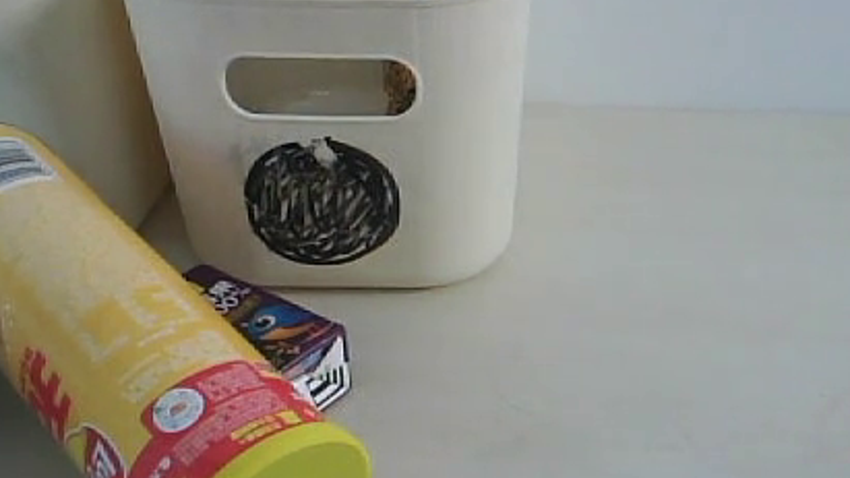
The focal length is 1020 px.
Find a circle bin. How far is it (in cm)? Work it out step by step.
Position in the image: (269, 32)
Edge pixels: (147, 77), (522, 77)
Size in pixels = 522 - 147 = 375 px
Physical size ≈ 15.7 cm
Distance from the camera = focal length · physical size / size in pixels = 1020 · 15.7 / 375 = 42.7 cm
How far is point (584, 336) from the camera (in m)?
0.46
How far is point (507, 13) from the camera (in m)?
0.42
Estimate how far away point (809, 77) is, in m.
0.65
